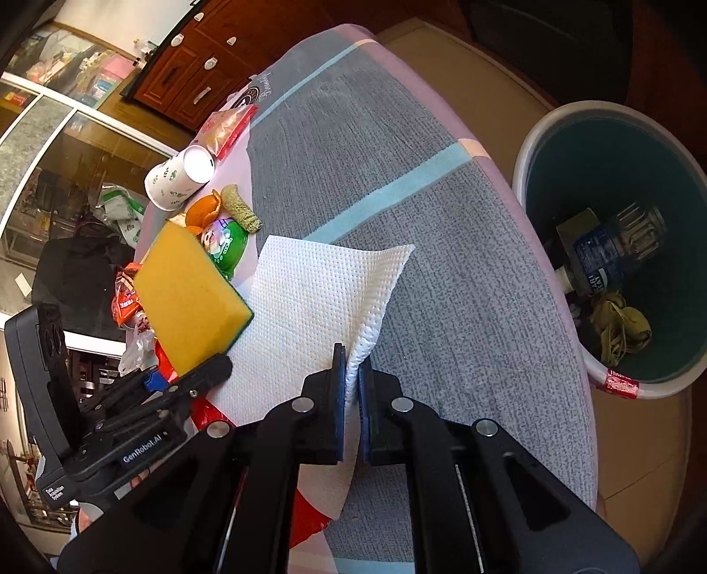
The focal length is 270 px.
Operator: What distance is the white paper towel @ (309, 304) from the camera at?
Robot: 0.152 metres
Operator: What distance is the green lid @ (225, 243) from the camera at?
Robot: 0.199 metres
Operator: What distance is the snack packet @ (225, 128) from the camera at?
Robot: 0.266 metres
Operator: What distance is the spot at pixel (510, 226) from the camera at?
Robot: 0.105 metres
Operator: What distance is the spot at pixel (406, 450) from the camera at?
Robot: 0.065 metres
Operator: What distance is the spot at pixel (577, 355) from the camera at?
Robot: 0.080 metres
Operator: Is the spot at pixel (236, 292) in front of the spot at pixel (309, 66), as seen from the camera?
Robot: yes
Operator: How far is the snack packet @ (225, 128) to the white paper towel @ (309, 304)?
Robot: 0.264 metres
